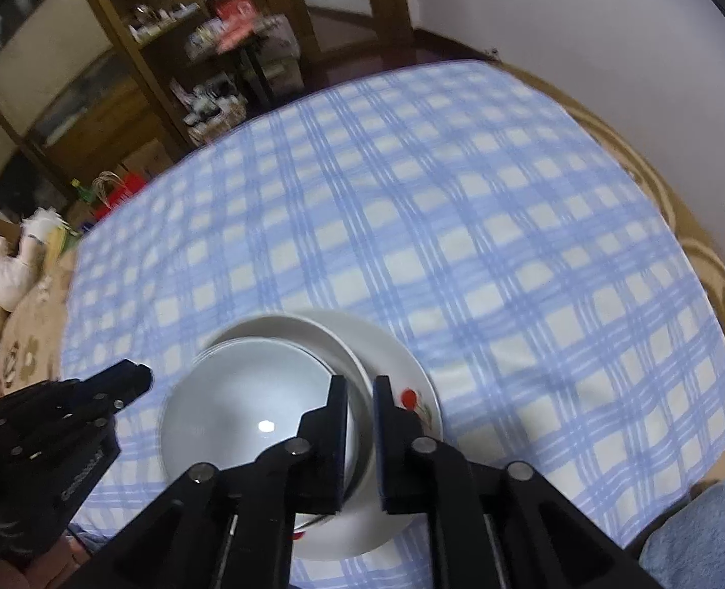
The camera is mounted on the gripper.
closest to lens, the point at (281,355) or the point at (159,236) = the point at (281,355)
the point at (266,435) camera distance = 154 mm
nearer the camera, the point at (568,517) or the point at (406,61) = the point at (568,517)
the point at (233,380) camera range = 164 mm
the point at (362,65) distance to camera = 1534 mm
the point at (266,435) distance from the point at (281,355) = 46 mm
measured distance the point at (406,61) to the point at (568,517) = 2080 mm
